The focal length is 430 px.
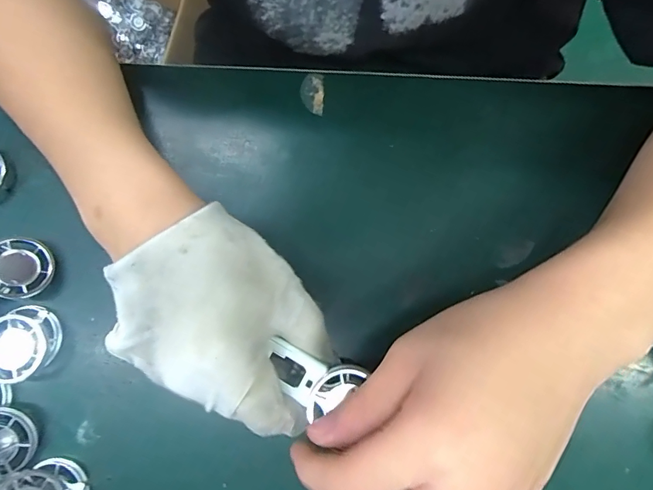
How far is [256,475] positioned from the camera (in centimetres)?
25.5

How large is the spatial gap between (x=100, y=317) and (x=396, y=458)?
7.75 inches

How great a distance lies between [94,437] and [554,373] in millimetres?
246

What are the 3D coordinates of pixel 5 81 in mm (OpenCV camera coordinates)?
(-180, -92, 230)

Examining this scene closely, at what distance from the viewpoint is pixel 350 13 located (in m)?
0.338

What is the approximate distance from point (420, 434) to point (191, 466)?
156mm

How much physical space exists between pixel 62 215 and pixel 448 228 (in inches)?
10.10

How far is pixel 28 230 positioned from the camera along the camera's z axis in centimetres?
26.8

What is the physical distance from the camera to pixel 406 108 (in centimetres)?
31.0

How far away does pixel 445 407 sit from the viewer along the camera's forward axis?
0.552ft

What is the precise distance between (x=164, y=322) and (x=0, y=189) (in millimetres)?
174

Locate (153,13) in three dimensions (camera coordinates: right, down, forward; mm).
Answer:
(-458, -610, 1112)

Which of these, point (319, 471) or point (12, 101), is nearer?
point (319, 471)

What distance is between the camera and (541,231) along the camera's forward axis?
299mm

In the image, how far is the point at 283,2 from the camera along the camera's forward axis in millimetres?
318

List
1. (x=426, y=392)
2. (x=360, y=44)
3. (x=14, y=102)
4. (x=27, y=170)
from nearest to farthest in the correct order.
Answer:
(x=426, y=392) → (x=14, y=102) → (x=27, y=170) → (x=360, y=44)

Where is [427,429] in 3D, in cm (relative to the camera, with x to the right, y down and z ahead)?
(3.7, 6.9, 16.6)

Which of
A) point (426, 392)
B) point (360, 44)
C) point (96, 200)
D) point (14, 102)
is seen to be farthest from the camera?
point (360, 44)

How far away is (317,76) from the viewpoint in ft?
1.014

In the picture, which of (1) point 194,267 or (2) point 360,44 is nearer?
(1) point 194,267

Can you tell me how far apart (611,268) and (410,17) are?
0.246m

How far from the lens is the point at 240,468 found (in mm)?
256

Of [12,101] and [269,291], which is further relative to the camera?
[12,101]
